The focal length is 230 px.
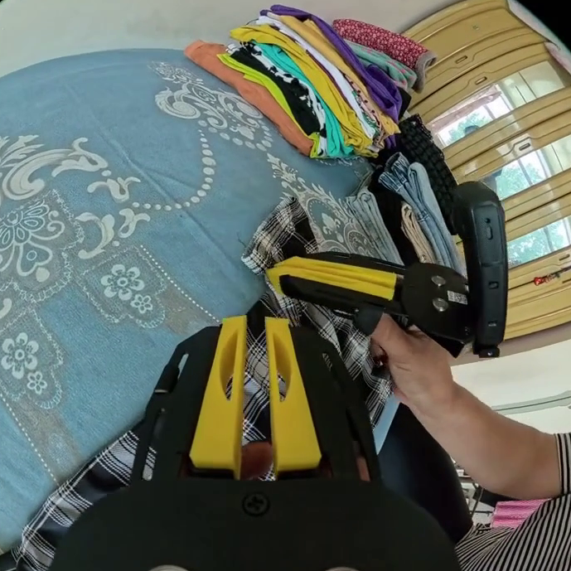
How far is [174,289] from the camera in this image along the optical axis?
25.2 centimetres

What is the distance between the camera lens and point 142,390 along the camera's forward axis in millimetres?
188

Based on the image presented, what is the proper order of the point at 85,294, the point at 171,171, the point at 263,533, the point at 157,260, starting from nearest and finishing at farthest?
the point at 263,533
the point at 85,294
the point at 157,260
the point at 171,171

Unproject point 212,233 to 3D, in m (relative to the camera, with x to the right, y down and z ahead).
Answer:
(-0.100, -0.075, 0.315)

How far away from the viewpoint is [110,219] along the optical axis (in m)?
0.234

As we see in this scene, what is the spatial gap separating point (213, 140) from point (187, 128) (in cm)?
5.7

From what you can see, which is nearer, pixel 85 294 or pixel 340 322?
pixel 85 294

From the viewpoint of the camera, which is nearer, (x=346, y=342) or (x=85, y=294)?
(x=85, y=294)

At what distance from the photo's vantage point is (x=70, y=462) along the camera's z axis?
111 mm

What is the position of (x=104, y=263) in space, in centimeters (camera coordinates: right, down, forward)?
(-20.0, -3.4, 21.2)

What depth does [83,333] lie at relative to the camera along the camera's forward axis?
17.3 cm

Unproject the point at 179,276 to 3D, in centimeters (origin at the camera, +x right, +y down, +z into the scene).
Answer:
(-12.6, -1.4, 26.2)

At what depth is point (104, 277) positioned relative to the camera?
20.7 cm

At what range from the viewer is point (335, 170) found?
0.659m

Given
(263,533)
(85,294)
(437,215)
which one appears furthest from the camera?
(437,215)

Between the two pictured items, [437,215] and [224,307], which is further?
[437,215]

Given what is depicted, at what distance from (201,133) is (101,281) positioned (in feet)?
1.142

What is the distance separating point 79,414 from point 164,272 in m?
0.183

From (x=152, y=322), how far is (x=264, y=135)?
51.0cm

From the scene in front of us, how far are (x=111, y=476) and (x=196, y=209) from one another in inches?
13.67

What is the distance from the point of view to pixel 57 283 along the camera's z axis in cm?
17.1

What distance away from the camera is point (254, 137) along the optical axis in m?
0.484

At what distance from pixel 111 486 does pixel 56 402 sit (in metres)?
0.098
